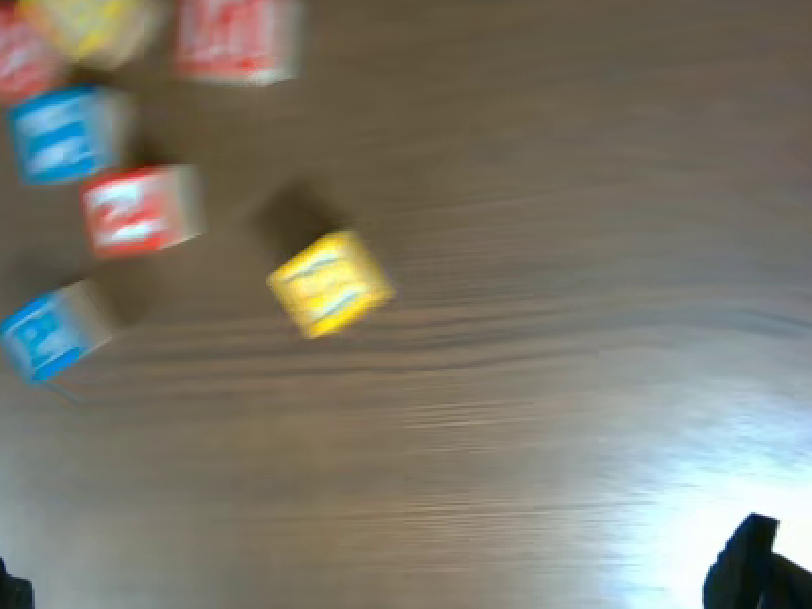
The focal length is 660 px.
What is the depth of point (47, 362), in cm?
28.5
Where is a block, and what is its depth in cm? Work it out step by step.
Pixel: (327, 285)
Endpoints: (305, 247), (352, 321)
Size in pixels = √((352 − 305)² + (321 − 247)²) = 88 px
Real size ≈ 3.4 cm
Depth = focal length × real size / size in pixels = 660 × 3.4 / 88 = 25.5 cm
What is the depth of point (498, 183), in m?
0.265
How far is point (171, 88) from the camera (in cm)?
27.4
